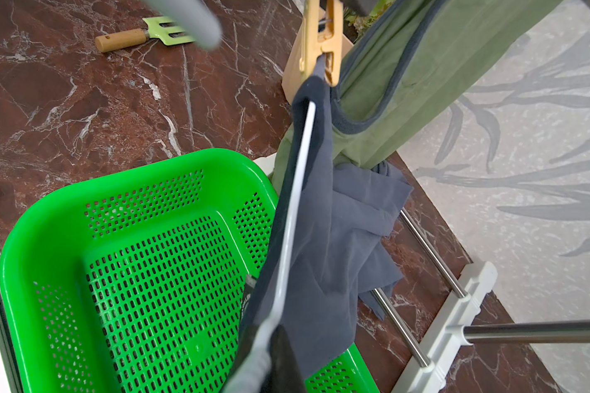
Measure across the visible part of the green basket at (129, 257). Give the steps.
True size ≈ 24.6 cm
Edges: (0, 286), (243, 286)
Apparent size = 243 − 0 = 243 px
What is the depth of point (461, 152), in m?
0.581
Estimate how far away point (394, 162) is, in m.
0.647
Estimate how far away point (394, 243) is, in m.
0.531
